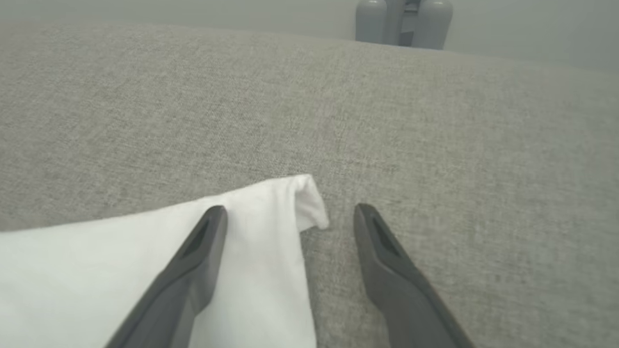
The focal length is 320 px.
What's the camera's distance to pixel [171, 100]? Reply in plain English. Pixel [171, 100] sits about 15.6 cm away.
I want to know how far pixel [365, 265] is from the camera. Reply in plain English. The camera is 9.0 cm from pixel [365, 265].
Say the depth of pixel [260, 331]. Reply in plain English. That's 8.2 cm.
